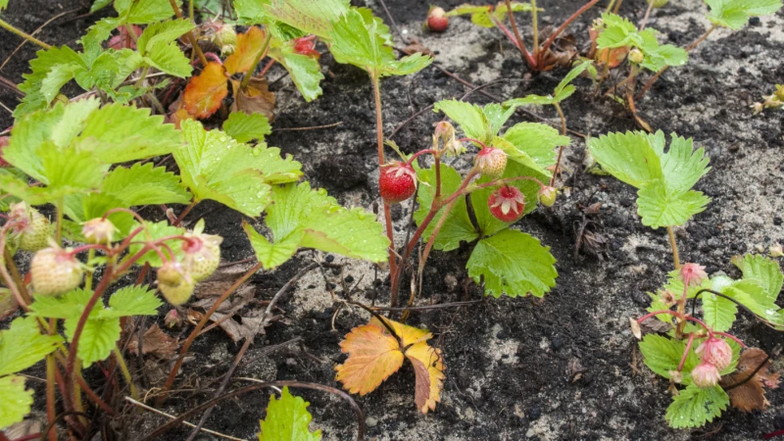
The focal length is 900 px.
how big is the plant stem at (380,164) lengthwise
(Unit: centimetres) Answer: About 9.3 centimetres, I think.
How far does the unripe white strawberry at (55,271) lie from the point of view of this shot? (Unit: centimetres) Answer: The depth is 24.7 centimetres.
